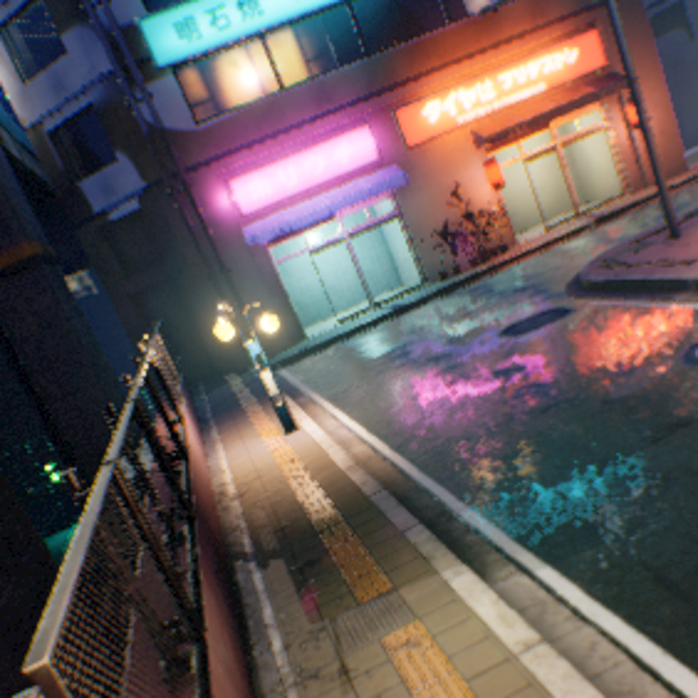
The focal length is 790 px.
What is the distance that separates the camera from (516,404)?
10809 millimetres

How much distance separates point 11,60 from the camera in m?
24.4

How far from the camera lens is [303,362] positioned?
72.7 feet

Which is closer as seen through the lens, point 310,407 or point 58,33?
point 310,407

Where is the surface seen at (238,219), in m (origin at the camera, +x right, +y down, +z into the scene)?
(-3.20, -3.65, 24.22)

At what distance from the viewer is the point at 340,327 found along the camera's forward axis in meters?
24.3

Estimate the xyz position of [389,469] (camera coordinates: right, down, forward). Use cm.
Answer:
(55, 163, 1029)

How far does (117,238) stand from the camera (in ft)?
82.7

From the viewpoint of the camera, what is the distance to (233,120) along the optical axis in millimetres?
23762

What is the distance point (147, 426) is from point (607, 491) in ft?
13.7

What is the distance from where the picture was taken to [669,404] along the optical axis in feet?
28.2

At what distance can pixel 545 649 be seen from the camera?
4876 mm

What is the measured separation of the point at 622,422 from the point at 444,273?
16.6 metres

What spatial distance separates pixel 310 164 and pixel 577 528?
19.2 m

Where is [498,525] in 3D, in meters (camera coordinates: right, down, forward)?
(1.45, 1.73, 7.39)

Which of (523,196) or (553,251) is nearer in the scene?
(553,251)

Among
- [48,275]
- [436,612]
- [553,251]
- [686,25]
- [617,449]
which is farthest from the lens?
[686,25]

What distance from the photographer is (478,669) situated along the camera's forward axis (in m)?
4.96

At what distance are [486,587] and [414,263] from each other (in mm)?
20191

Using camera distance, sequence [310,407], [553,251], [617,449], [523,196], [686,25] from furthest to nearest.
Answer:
[686,25] → [523,196] → [553,251] → [310,407] → [617,449]

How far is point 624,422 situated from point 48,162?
70.1 feet

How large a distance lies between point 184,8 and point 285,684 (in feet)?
70.1

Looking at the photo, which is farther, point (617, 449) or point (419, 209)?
point (419, 209)
